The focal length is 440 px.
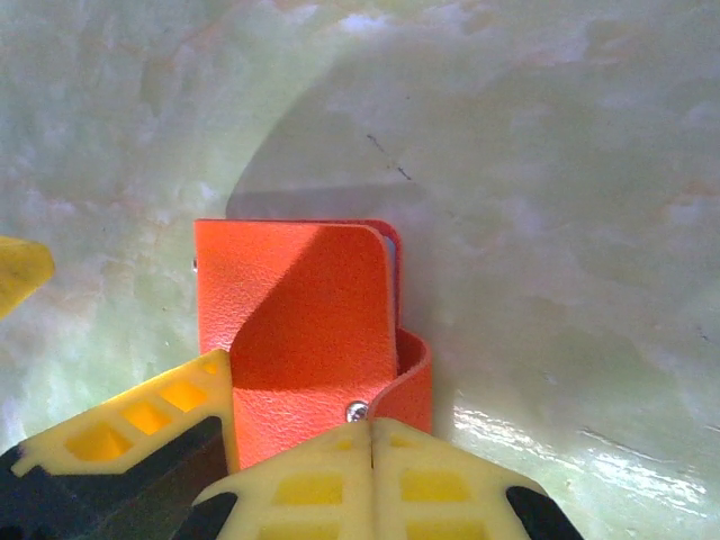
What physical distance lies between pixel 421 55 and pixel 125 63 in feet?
0.380

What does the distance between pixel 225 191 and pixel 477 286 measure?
89mm

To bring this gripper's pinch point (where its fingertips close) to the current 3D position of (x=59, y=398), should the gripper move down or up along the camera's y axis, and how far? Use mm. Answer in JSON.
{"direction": "down", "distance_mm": 25}

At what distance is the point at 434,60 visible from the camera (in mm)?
112

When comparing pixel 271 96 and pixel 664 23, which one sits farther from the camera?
pixel 271 96

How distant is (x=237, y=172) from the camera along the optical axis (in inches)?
5.67

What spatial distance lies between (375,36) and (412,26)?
0.011 metres

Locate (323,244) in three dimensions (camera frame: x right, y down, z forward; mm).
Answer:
(-10, -7, 112)

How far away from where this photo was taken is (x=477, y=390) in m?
0.118

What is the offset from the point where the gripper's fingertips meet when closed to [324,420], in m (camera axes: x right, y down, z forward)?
(-0.012, 0.004, 0.026)

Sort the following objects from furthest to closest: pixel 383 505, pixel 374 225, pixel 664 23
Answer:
pixel 374 225, pixel 664 23, pixel 383 505

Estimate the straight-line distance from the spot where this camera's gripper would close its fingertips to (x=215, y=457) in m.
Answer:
0.038

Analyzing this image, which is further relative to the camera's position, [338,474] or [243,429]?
[243,429]

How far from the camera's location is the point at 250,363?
127mm

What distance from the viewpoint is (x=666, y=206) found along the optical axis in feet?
0.309

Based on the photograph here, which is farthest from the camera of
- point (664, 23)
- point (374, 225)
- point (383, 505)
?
point (374, 225)

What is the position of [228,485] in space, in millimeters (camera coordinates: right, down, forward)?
(-20, 33, 66)

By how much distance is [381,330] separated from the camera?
10.9cm

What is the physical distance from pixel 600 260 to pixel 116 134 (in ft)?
0.565

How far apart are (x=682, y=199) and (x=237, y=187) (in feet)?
0.400

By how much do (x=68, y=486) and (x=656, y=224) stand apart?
0.422 ft

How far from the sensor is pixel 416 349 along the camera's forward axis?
4.68 inches

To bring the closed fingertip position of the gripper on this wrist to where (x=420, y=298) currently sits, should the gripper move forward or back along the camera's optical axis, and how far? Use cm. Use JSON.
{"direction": "forward", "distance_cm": 2.9}

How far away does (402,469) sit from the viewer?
70mm

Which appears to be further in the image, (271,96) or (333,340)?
(271,96)

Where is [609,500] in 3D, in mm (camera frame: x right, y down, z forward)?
(60, 56, 106)

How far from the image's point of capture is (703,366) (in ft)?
0.311
